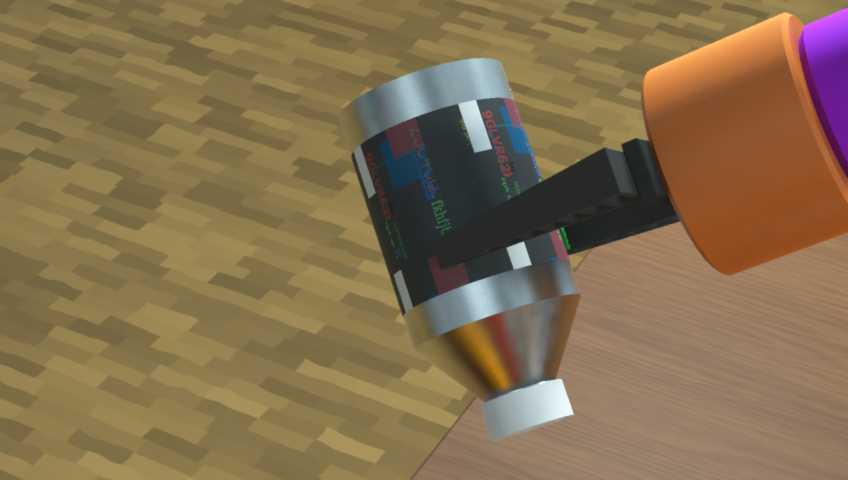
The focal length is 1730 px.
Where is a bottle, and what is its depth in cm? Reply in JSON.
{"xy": [439, 183], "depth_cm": 58.8}
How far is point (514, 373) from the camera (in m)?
0.591
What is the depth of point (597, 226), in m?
0.630
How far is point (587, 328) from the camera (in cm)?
79.1
